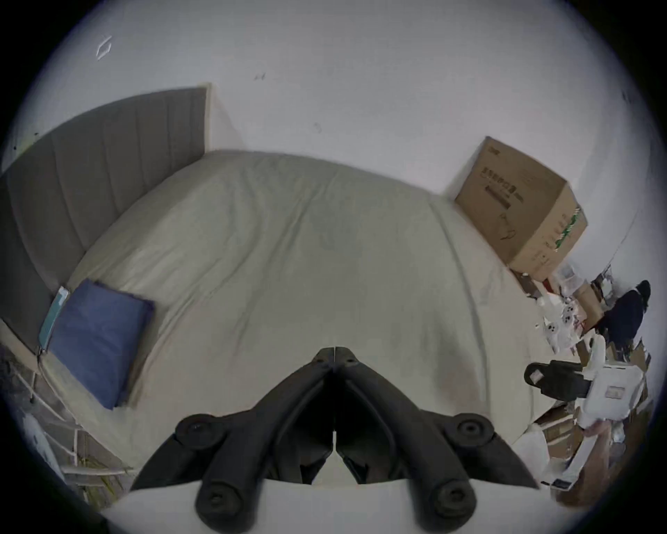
Need depth of the spot at <235, 397> from the camera. Tell me briefly.
Answer:
Looks like 199 mm.
Give an estimate of the distance between the spot at <235, 397> and the spot at <331, 107>. Tell me briefly.
Answer:
Around 1086 mm, point to point.
What's the difference between how far the spot at <221, 194> is and how far the spot at <194, 353> is from the camera? Answer in a sentence.
Answer:
I'd say 288 mm.
Can you tell me whether the spot at <188, 332> or the spot at <455, 176> is closer to the camera? Tell me briefly.
Answer:
Going with the spot at <188, 332>.
How far off is the spot at <331, 107> from whoever took this picture? Tell me briefly.
Answer:
Somewhere near 741 mm.
What's the length of the vector from the spot at <455, 176> to the spot at <221, 194>? Answer in a sentence.
Answer:
It comes to 1229 mm.
How far is the spot at <339, 279> from me, looking through this camera? Answer in a sentence.
Answer:
It's about 385 mm away.
